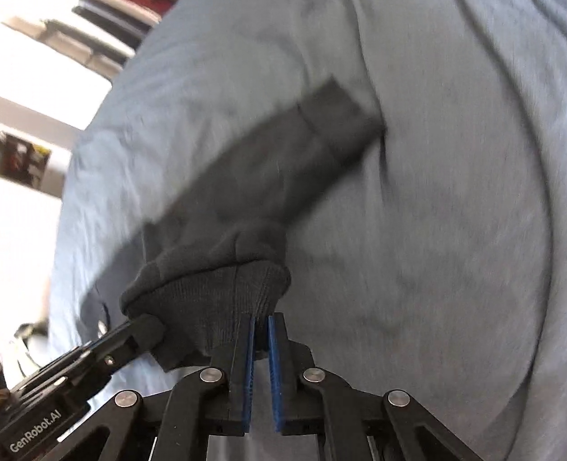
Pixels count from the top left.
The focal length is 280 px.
<question>The surface at (182, 88) closer than 20 cm to the lens? Write 1 for yes and 0 for no.</question>
<answer>0</answer>
<question>The surface at (170, 236) closer than 40 cm to the lens? Write 1 for yes and 0 for no.</question>
<answer>1</answer>
<question>The surface at (425, 60) closer than 31 cm to the lens? Write 1 for yes and 0 for no.</question>
<answer>1</answer>
<question>The surface at (106, 195) closer than 30 cm to the lens? Write 1 for yes and 0 for no.</question>
<answer>0</answer>
<question>The surface at (57, 99) closer than 63 cm to the lens? Write 1 for yes and 0 for no.</question>
<answer>0</answer>
<question>The surface at (443, 188) closer than 27 cm to the lens? Write 1 for yes and 0 for no.</question>
<answer>1</answer>
